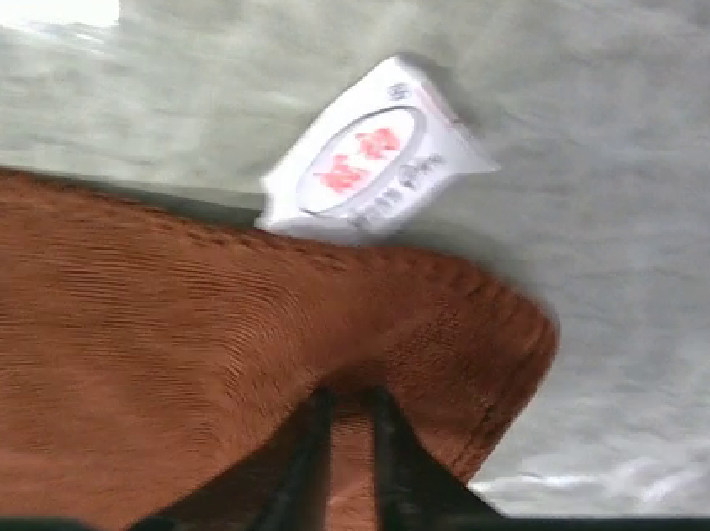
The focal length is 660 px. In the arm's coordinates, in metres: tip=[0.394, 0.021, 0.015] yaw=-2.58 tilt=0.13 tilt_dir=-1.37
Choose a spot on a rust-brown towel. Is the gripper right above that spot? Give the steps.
Rust-brown towel: pixel (47, 348)
Where the gripper would land: (349, 405)
Error right in the image ≈ -0.062 m
Error up in the image ≈ 0.018 m
Image right, in the arm's axes = (cos(yaw), sin(yaw)) = (cos(-2.58), sin(-2.58)) = (-0.846, -0.533)
Image up, in the arm's axes = (-sin(yaw), cos(yaw)) = (0.533, -0.846)
Move = error right · image right + error up · image up = -0.062 · (-0.846, -0.533) + 0.018 · (0.533, -0.846) = (0.062, 0.018) m
Target = tip + move = (0.394, 0.021) + (0.062, 0.018) = (0.456, 0.039) m
Length of the move = √(0.062² + 0.018²) = 0.065 m
Lined up (within 0.02 m)? 0.065 ≥ 0.02, so no
